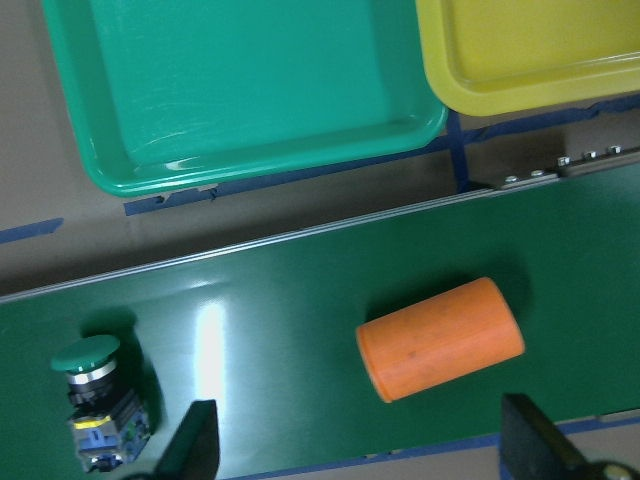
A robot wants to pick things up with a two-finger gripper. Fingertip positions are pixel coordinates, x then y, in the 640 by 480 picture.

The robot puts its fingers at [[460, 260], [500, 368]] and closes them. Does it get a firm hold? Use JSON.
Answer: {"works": true}

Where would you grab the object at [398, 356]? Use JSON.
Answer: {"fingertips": [[412, 282], [454, 382]]}

